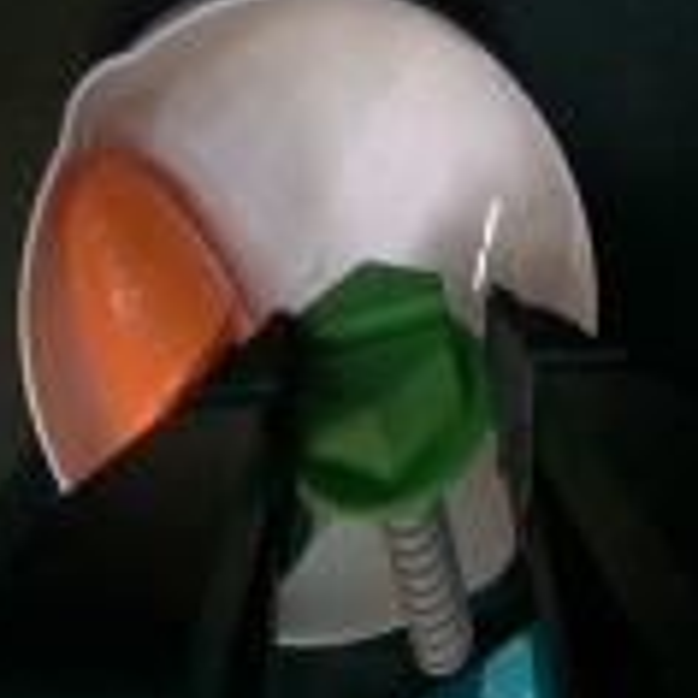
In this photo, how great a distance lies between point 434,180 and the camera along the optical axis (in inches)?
8.84

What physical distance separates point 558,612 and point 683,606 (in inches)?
1.61

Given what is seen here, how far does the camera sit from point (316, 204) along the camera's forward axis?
0.228 meters

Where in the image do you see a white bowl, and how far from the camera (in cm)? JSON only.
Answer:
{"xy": [328, 127], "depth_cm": 22.1}

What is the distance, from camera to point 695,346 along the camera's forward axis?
0.252 meters

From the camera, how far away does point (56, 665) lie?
0.243 ft

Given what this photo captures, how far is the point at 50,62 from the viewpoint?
0.219 metres

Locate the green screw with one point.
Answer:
[393,393]

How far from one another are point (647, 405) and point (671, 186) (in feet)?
0.473

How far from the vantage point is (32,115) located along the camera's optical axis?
22.4cm

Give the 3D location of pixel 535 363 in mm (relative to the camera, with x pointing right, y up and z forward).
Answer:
(23, -1, 115)

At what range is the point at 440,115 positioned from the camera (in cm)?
21.8

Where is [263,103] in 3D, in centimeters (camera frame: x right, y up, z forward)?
(-2.0, 4.4, 21.8)

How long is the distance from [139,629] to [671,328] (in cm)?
20.3

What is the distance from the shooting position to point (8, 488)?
26.4 cm

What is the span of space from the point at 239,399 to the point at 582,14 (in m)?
0.142
